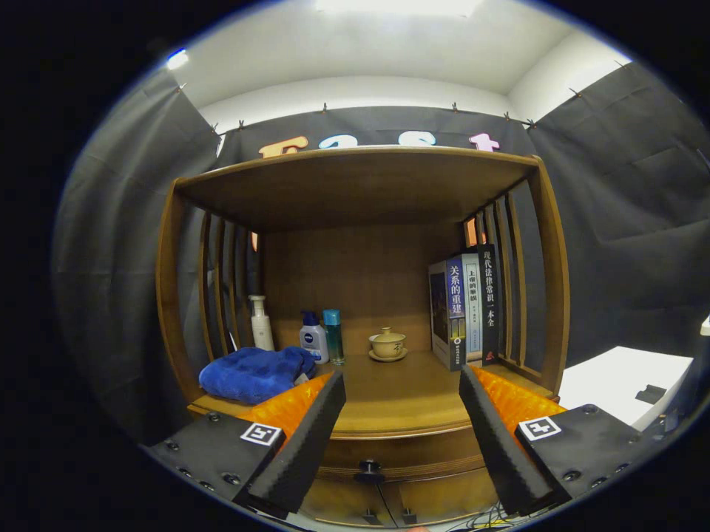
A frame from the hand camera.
From where the camera sits, does the surface at x=217, y=188 lie nearer than the surface at x=576, y=222? (Y/N)

Y

Depth to the surface at x=450, y=160, please. (in inches)

11.2

Estimate the distance from the camera to the surface at x=233, y=141. (in inches)

36.2

The surface at x=310, y=207 closer than the surface at x=276, y=176? (Y/N)

N

Check whether the distance from the camera to the surface at x=409, y=427 is below 20 inches. (Y/N)

Y

